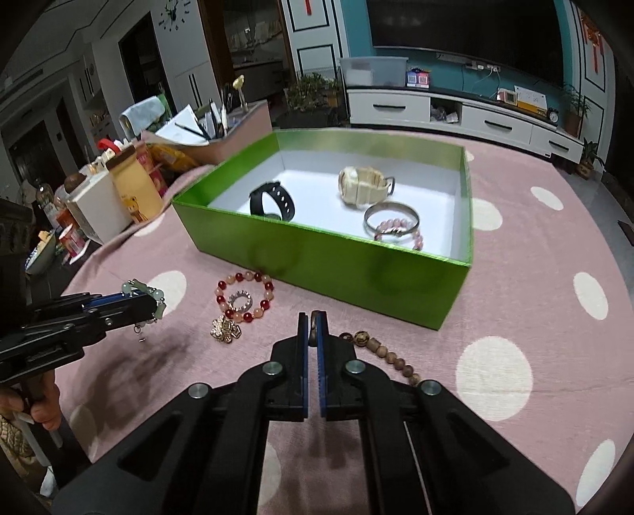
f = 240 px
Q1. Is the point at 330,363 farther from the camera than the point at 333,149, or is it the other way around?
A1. the point at 333,149

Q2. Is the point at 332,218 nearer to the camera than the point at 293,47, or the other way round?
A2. the point at 332,218

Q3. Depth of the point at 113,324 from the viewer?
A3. 113 mm

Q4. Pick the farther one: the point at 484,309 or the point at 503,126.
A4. the point at 503,126

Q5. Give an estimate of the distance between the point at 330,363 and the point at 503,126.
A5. 1975 mm

